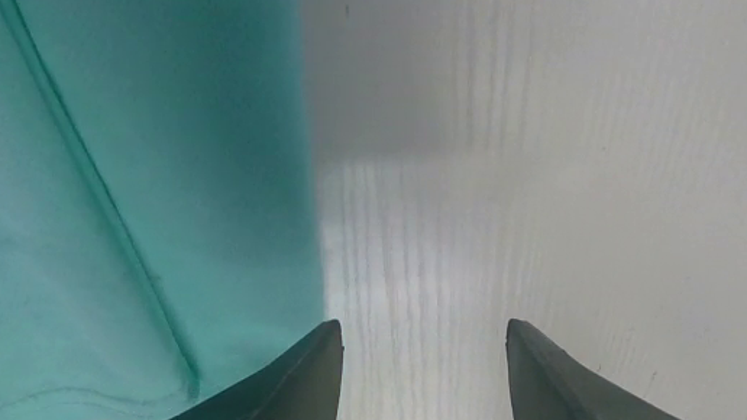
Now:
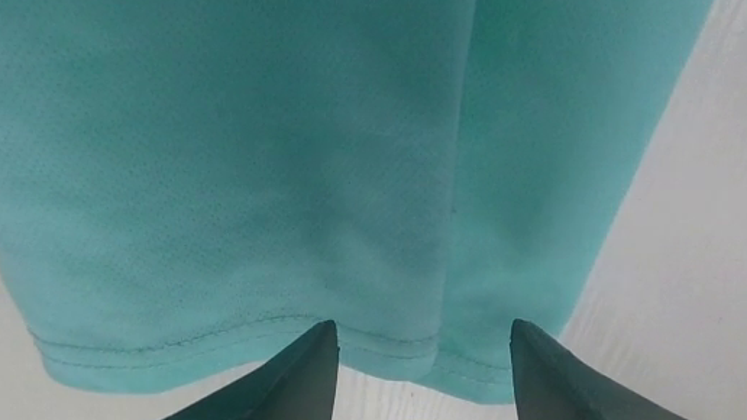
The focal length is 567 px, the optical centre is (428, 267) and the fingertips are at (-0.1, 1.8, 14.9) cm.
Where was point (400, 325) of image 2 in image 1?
[141, 389]
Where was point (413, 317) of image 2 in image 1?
[148, 382]
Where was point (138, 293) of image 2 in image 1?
out of view
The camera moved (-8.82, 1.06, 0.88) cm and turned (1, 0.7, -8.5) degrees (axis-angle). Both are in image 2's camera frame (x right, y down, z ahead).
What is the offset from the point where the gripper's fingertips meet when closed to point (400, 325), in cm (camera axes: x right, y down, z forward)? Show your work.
Same point in image 1: (141, 389)
Lens distortion: small
Without the rotation = (141, 389) rotated by (-1, -0.7, 8.5) degrees = (115, 355)
Shift in x = 115 − 400 = -285 px
Pixels from centre = 115 − 428 = -313 px
Depth = (focal length × move right − pixels from centre × move ahead) ÷ shift = (567 × (-8.82) − (-313) × 0.88) ÷ (-285) = (-5000.94 − (-275.44)) ÷ (-285) = -4725.5 ÷ (-285) = 16.6 cm
Right of the camera = (x − centre x) × depth ÷ focal length = (400 − 428) × 16.6 ÷ 567 = -0.8 cm
Down from the camera = (y − centre y) × depth ÷ focal length = (325 − 267) × 16.6 ÷ 567 = 1.7 cm
From the fingertips = (right, down, depth) − fingertips = (-0.8, 1.7, 16.6) − (-0.1, 1.8, 14.9) = (-0.7, -0.1, 1.7) cm
Is that point where the fingertips would close? maybe
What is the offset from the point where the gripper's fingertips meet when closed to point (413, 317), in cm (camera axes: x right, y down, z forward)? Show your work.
Same point in image 1: (148, 382)
Lens distortion: small
Without the rotation = (148, 382) rotated by (-1, -0.7, 8.5) degrees = (124, 349)
Shift in x = 124 − 413 = -289 px
Pixels from centre = 124 − 428 = -304 px
Depth = (focal length × move right − pixels from centre × move ahead) ÷ shift = (567 × (-8.82) − (-304) × 0.88) ÷ (-289) = (-5000.94 − (-267.52)) ÷ (-289) = -4733.42 ÷ (-289) = 16.4 cm
Right of the camera = (x − centre x) × depth ÷ focal length = (413 − 428) × 16.4 ÷ 567 = -0.4 cm
Down from the camera = (y − centre y) × depth ÷ focal length = (317 − 267) × 16.4 ÷ 567 = 1.4 cm
From the fingertips = (right, down, depth) − fingertips = (-0.4, 1.4, 16.4) − (-0.1, 1.8, 14.9) = (-0.3, -0.4, 1.5) cm
Is that point where the fingertips would close? maybe
